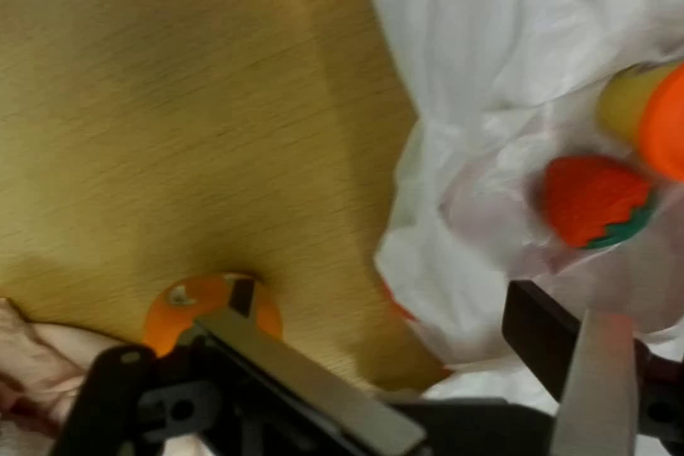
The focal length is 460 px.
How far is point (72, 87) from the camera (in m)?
0.26
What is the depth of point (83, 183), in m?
0.28
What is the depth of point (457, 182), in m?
0.26
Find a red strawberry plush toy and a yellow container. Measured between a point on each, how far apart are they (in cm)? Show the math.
Red strawberry plush toy: at (590, 199), depth: about 22.6 cm
Yellow container: at (625, 107), depth: about 20.9 cm
Difference across the image: about 4.1 cm
Depth difference = 22.6 - 20.9 = 1.7 cm
Straight-line distance = sqrt(difference across the image^2 + depth difference^2) = sqrt(4.1^2 + 1.7^2) = 4.4 cm
